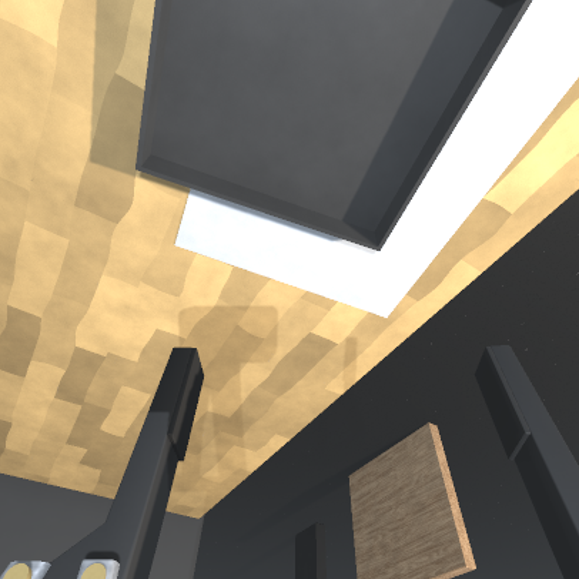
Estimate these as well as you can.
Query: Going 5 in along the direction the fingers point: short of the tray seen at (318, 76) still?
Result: Yes
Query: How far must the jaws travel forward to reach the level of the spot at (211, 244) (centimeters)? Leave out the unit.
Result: 30.8
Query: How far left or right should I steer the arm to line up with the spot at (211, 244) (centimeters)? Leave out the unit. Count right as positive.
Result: -12.0
